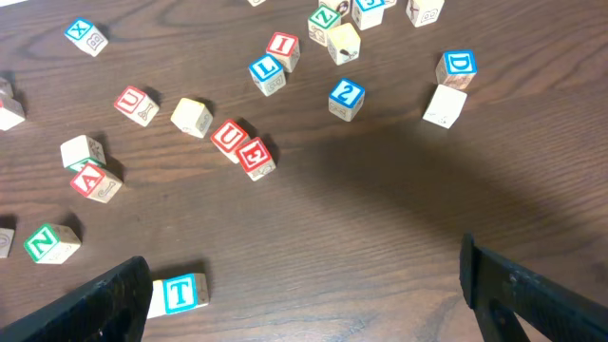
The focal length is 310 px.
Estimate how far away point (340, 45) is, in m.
0.354
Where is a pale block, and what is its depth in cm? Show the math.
Position in the image: (51, 245)
Opposite edges: (38, 229), (66, 260)
Apparent size = sqrt((66 - 38)^2 + (260 - 229)^2) = 42 px
Physical size ≈ 4.2 cm
Depth = focal length * physical size / apparent size = 310 * 4.2 / 42 = 31.0 cm
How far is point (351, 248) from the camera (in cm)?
30.8
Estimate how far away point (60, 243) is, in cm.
30.7
